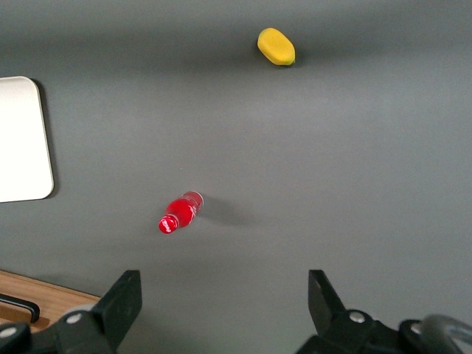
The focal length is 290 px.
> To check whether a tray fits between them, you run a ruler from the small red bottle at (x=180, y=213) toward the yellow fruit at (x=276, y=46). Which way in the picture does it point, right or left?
Right
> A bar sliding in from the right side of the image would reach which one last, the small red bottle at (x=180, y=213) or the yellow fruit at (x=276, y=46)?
The small red bottle
